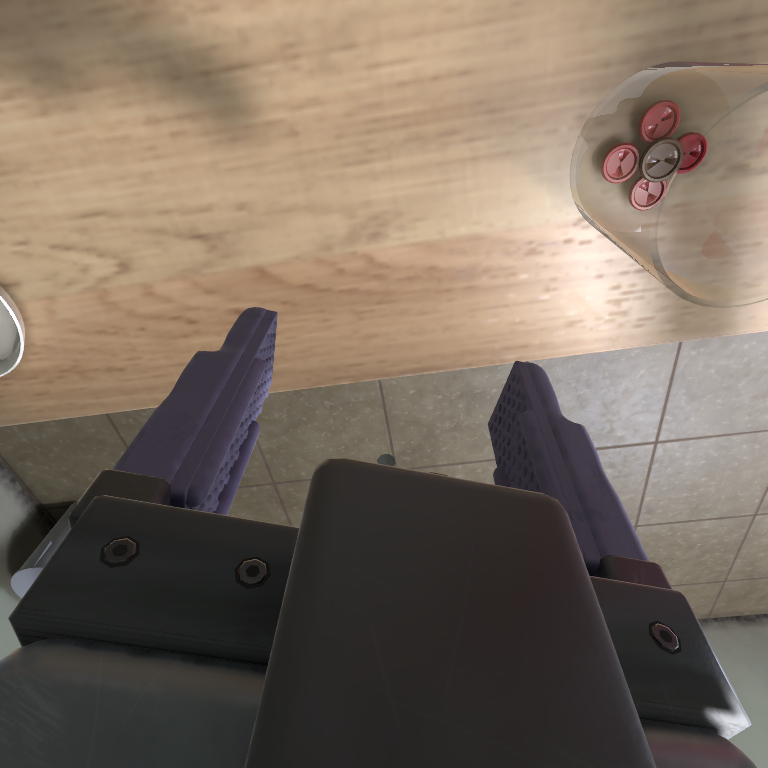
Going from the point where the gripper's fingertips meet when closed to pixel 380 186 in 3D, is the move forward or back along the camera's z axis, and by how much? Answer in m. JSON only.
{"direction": "forward", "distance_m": 0.122}

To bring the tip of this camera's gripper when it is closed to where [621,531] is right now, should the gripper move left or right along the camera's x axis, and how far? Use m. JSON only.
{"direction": "right", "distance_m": 0.048}

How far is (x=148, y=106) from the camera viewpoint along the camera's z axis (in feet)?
0.841

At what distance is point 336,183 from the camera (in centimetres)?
27.9

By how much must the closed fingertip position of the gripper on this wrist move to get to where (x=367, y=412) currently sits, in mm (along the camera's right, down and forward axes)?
(-50, 87, 1213)

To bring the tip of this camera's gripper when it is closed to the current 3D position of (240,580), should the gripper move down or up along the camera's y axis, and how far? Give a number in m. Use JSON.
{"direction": "down", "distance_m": 0.031}

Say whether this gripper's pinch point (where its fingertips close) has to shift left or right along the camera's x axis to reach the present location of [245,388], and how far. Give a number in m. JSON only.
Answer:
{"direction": "left", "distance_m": 0.035}

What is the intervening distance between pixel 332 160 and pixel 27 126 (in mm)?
168

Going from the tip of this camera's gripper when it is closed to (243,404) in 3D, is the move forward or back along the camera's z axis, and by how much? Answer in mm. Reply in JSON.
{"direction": "back", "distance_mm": 48}

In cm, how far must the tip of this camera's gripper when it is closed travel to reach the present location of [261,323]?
4.5

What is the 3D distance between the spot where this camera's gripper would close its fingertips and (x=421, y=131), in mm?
173

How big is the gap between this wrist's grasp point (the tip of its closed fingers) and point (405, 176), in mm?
167

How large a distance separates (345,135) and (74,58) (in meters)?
0.142

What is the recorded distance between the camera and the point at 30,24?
23.6 cm

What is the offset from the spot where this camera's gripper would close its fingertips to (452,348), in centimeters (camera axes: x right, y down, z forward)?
(4.8, -2.2, 18.6)

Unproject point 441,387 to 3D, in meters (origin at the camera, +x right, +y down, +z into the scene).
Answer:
(0.161, 0.010, 1.322)

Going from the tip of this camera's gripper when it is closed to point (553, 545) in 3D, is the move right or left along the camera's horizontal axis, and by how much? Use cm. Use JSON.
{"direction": "right", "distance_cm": 1.6}

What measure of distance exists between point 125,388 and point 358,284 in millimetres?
200

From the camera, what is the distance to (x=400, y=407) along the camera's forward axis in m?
1.362

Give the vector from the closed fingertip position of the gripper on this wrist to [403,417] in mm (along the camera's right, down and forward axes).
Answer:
(55, 102, 1225)
